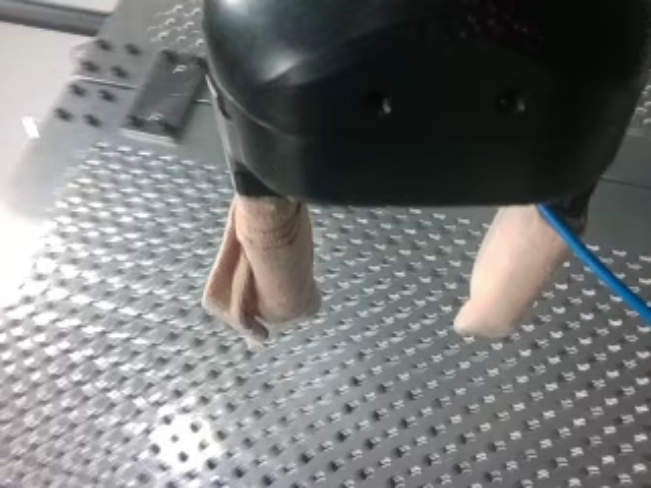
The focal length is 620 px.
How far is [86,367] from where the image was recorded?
1.499ft

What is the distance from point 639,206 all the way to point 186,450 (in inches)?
15.39

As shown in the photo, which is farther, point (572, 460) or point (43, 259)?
point (43, 259)

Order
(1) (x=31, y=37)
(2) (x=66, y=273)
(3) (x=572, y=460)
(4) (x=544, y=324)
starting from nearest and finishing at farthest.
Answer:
(3) (x=572, y=460) → (4) (x=544, y=324) → (2) (x=66, y=273) → (1) (x=31, y=37)

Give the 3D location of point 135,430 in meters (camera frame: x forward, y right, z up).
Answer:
(0.431, -0.130, -0.128)

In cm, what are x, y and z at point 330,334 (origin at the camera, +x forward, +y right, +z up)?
(45.6, 0.4, -6.7)

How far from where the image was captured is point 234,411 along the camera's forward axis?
431 millimetres

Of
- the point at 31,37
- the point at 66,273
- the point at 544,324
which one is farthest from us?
the point at 31,37

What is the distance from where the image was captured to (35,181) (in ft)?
1.788

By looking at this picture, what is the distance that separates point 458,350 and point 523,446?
0.253ft

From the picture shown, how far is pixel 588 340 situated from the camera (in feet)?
1.422

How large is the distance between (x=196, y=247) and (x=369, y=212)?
0.141 m

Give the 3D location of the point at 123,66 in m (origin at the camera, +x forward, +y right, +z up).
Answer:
(0.605, -0.191, 0.168)

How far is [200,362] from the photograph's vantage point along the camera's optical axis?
0.451 metres

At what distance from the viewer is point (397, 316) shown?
1.504ft

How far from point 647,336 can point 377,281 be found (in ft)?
0.653

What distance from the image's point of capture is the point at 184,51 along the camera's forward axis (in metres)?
0.611

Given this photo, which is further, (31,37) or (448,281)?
(31,37)

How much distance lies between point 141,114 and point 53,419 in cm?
27.1

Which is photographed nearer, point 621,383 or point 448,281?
point 621,383

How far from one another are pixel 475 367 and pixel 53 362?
11.98 inches

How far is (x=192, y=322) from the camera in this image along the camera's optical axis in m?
0.467

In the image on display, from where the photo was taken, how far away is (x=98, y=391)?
447 mm
